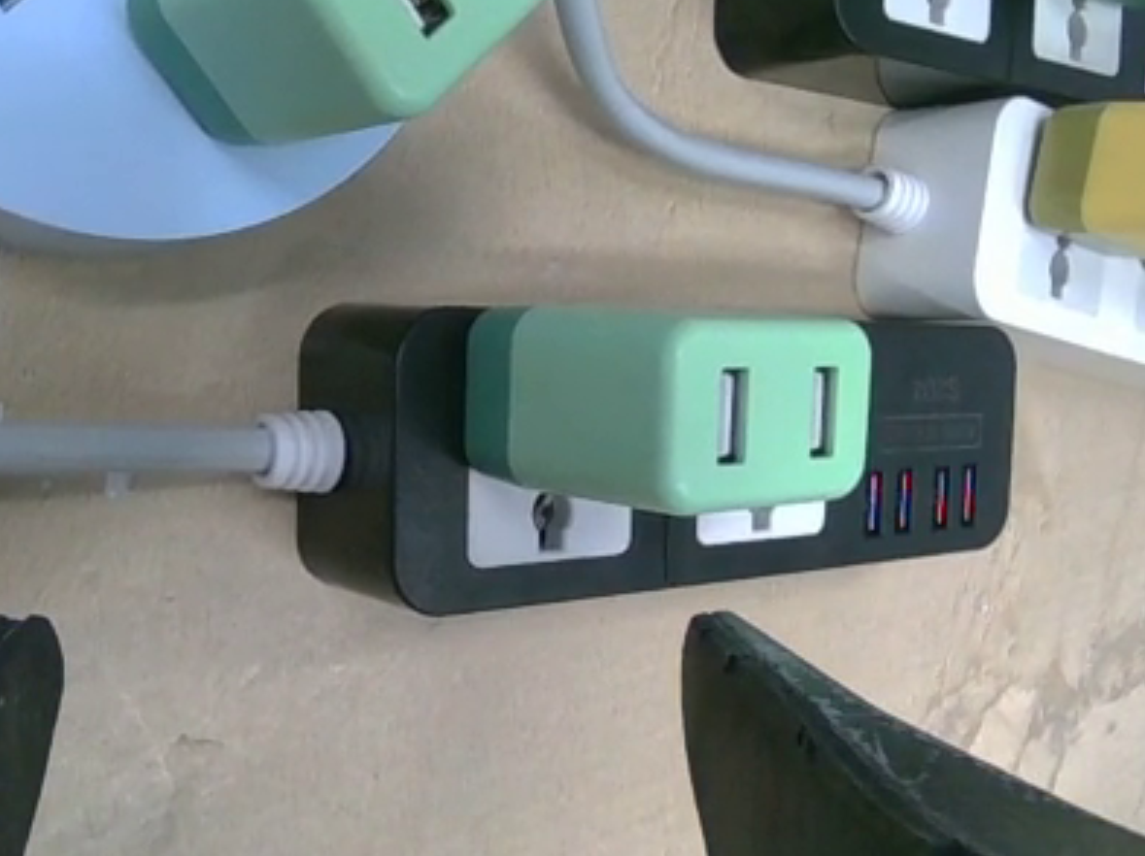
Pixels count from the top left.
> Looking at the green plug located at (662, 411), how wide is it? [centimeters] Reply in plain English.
Close to 2.5cm.
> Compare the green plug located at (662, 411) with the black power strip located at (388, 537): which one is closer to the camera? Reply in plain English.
Pretty sure it's the green plug.
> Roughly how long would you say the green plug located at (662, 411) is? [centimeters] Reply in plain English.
around 5.7cm
